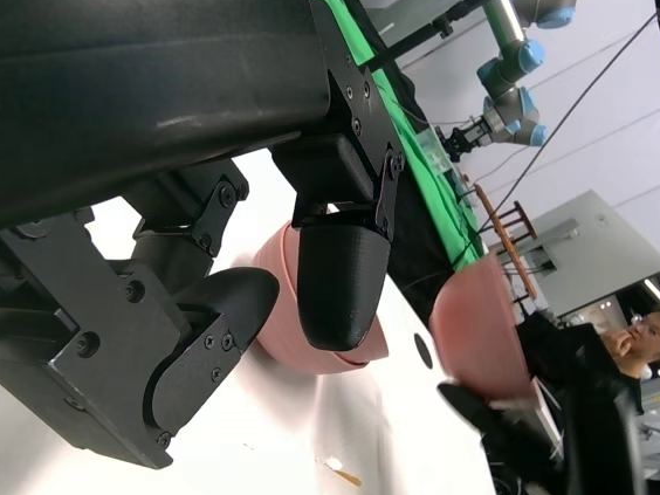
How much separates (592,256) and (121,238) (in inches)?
66.10

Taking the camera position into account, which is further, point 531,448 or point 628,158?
point 628,158

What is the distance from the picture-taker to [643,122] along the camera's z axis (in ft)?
7.062

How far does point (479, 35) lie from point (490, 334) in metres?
1.889

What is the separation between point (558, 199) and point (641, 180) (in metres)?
0.418

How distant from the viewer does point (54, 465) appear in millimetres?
173

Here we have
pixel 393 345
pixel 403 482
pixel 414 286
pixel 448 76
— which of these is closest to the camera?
pixel 403 482

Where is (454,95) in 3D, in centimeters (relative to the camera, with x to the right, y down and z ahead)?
(54.6, -66.7, 200.3)

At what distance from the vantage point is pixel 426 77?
197.2cm

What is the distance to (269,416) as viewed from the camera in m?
0.302

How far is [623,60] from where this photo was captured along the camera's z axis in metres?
2.012

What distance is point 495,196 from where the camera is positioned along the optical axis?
7.300 feet

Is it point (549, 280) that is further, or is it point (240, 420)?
point (549, 280)

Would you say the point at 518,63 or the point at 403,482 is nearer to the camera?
the point at 403,482

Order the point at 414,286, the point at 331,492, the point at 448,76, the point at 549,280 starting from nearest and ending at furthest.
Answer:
the point at 331,492 < the point at 414,286 < the point at 549,280 < the point at 448,76

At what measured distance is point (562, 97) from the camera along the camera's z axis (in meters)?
2.091

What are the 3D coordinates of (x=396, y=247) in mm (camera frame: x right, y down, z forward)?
(154, 0, 1079)

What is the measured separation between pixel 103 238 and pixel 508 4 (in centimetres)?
137.3

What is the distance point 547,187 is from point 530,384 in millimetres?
2257

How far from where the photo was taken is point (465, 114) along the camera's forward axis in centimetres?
203.7

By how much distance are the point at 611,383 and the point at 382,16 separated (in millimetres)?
1717

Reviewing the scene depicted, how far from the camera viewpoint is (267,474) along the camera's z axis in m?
0.273

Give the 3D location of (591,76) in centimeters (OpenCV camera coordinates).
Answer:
(118.2, -77.3, 204.1)
